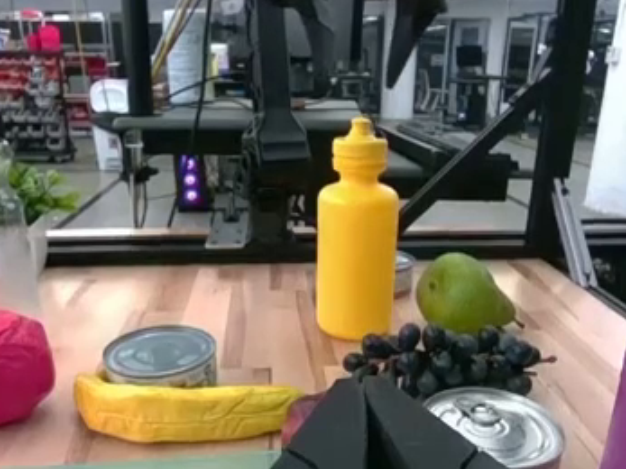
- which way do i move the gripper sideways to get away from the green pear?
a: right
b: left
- b
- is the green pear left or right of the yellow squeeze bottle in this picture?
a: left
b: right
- b
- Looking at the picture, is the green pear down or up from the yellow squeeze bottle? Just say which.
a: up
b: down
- b
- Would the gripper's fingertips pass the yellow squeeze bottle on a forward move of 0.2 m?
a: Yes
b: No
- b
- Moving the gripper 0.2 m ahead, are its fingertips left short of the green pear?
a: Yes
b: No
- a
